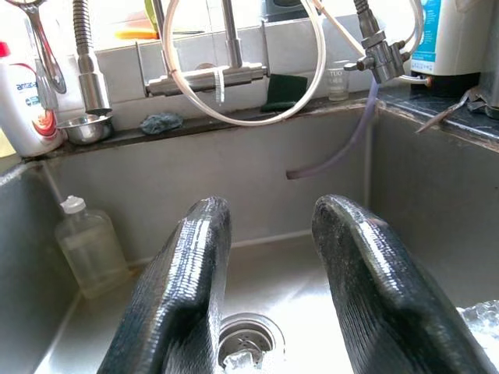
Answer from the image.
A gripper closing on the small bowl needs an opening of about 0.066 m.
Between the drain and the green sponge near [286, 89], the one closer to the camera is the drain.
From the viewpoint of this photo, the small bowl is 0.464 m away.
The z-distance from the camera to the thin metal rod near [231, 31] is 0.452 m.
